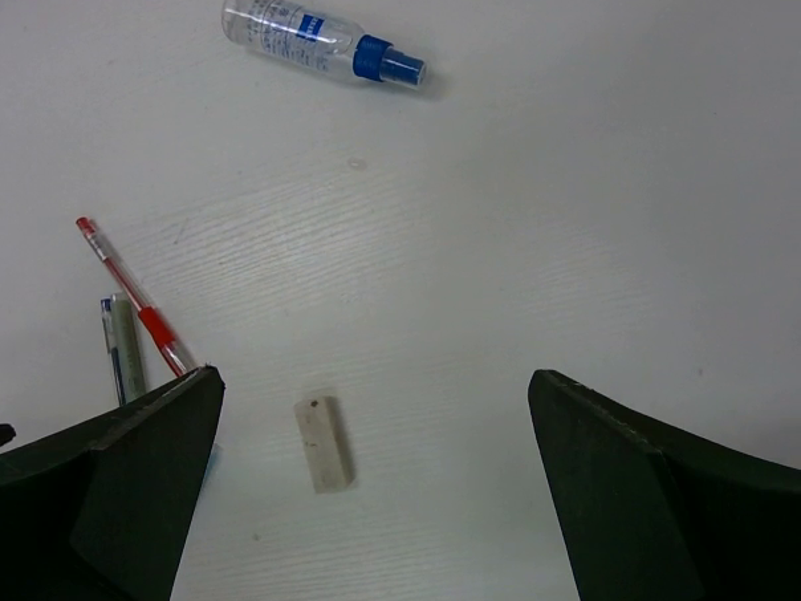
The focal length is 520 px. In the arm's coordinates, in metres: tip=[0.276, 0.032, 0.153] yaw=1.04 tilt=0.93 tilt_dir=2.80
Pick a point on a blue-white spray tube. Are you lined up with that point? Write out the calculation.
Blue-white spray tube: at (317, 37)
Spot straight below the gripper: (443, 356)
Offset right in the image ≈ -0.065 m
Offset up in the image ≈ 0.181 m
Image right, in the arm's axes = (cos(yaw), sin(yaw)) = (cos(1.04), sin(1.04)) = (0.506, 0.862)
Image up, in the arm's axes = (-sin(yaw), cos(yaw)) = (-0.862, 0.506)
Move = offset right * image right + offset up * image up = -0.065 * (0.506, 0.862) + 0.181 * (-0.862, 0.506) = (-0.189, 0.036) m
New position = tip + move = (0.276, 0.032) + (-0.189, 0.036) = (0.087, 0.068) m
Length of the move = sqrt((-0.189)^2 + 0.036^2) = 0.192 m
Lined up (within 0.02 m)? 0.192 >= 0.02, so no
